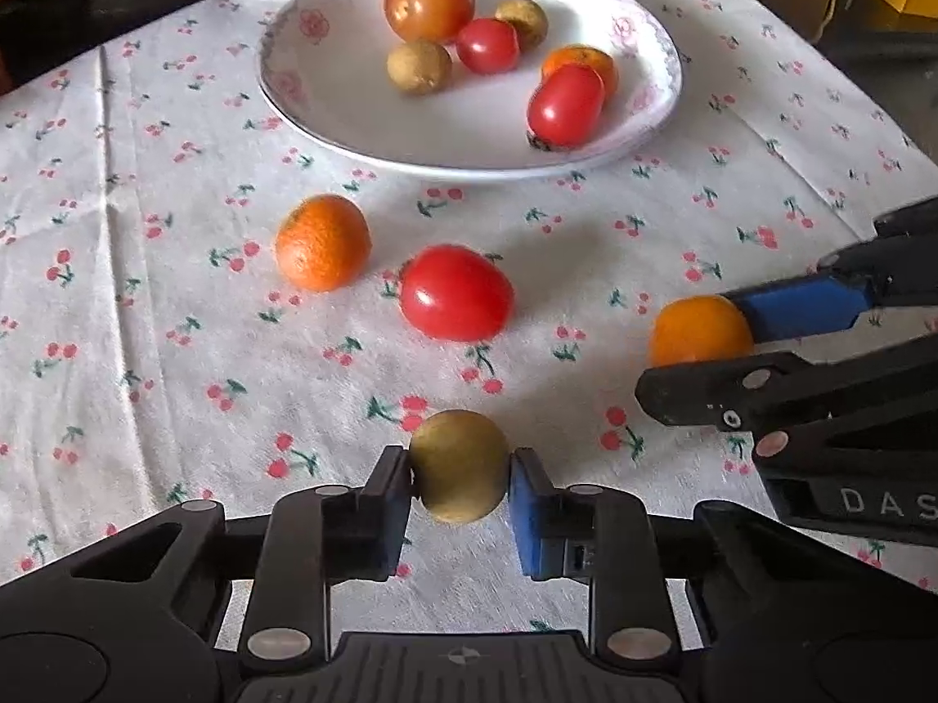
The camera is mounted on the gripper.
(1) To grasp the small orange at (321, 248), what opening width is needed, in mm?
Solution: 30 mm
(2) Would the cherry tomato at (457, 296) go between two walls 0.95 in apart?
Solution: no
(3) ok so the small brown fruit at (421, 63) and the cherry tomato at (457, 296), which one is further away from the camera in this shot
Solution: the small brown fruit
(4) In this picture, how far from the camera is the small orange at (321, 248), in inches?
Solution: 7 in
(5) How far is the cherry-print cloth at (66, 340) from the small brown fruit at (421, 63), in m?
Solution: 0.18 m
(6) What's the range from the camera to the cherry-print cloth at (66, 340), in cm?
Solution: 19 cm
